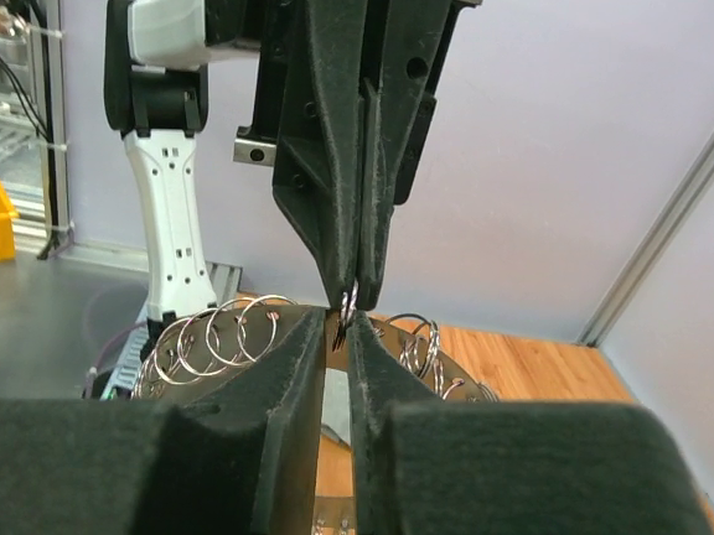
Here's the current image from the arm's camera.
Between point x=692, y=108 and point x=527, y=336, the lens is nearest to point x=692, y=108.
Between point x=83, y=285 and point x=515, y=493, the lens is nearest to point x=515, y=493.
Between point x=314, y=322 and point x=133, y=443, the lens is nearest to point x=133, y=443.
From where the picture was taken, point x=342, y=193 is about 149 mm away.
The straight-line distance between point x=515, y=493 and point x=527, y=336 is 1041 mm.
